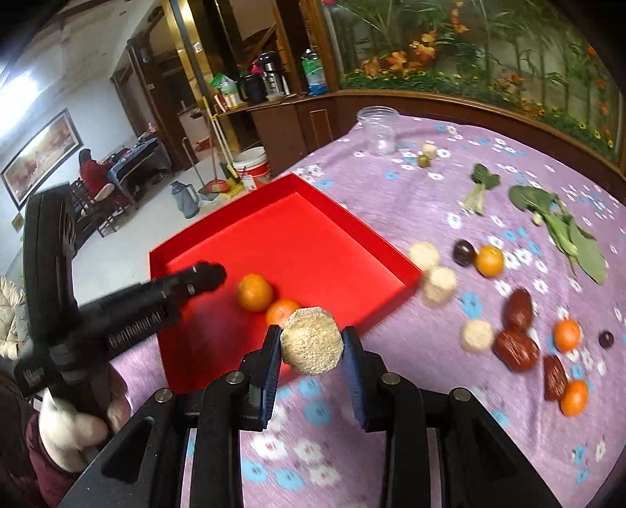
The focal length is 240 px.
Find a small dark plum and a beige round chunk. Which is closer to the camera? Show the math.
Small dark plum: pixel (464, 252), depth ≈ 20.4 cm
Beige round chunk: pixel (312, 341), depth ≈ 10.7 cm
Compare the depths: 10.7 < 20.4
Answer: beige round chunk
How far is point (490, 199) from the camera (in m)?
0.269
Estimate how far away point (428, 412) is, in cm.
6.1
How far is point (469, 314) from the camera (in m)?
0.182
